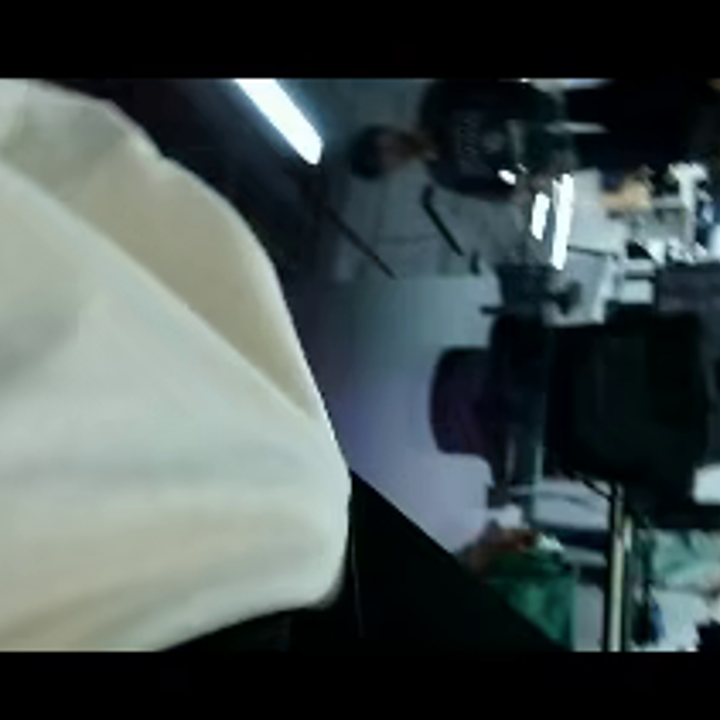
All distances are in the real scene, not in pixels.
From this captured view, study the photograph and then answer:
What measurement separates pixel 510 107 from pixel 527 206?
0.171 metres

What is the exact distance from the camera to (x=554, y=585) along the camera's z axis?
118.1 cm

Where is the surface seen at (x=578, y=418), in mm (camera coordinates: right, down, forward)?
(544, 145, 2065)

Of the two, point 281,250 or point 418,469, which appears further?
point 418,469

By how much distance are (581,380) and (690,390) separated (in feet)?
0.838

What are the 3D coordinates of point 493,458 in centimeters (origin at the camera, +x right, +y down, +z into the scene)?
(17.4, 13.0, 108.2)

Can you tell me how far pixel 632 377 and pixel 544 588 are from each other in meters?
0.956

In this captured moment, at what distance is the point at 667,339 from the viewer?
6.349 ft

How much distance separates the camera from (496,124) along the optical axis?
3.435 feet

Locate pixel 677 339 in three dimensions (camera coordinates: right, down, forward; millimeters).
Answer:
(730, -47, 1921)

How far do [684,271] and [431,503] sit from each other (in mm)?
2125

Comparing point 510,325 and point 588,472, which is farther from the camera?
point 588,472

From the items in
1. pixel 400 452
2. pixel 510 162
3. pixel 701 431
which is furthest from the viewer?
pixel 701 431

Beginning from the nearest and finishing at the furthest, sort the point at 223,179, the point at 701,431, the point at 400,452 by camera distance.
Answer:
the point at 223,179 → the point at 400,452 → the point at 701,431

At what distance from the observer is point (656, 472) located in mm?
1995

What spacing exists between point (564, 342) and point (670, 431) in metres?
0.327

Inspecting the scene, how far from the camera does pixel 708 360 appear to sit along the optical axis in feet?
6.246

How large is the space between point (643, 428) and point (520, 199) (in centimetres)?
100.7

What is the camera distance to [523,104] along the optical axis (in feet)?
3.697

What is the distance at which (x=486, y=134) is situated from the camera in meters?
1.012

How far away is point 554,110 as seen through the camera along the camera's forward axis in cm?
129.5

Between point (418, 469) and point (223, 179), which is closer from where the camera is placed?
point (223, 179)

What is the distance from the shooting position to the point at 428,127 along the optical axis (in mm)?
819
